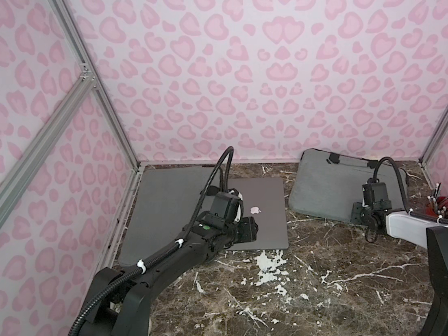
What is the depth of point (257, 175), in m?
1.191
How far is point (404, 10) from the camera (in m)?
0.851
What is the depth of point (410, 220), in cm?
66.5
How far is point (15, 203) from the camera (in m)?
0.644
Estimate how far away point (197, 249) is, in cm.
59.4
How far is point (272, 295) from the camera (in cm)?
89.3
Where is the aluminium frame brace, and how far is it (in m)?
(37, 142), 0.735 m
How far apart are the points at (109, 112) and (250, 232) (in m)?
0.679
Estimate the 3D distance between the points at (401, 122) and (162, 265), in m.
0.995
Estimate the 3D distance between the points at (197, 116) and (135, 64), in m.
0.258
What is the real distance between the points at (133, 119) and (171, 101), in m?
0.168
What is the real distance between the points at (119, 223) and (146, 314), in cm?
73.0
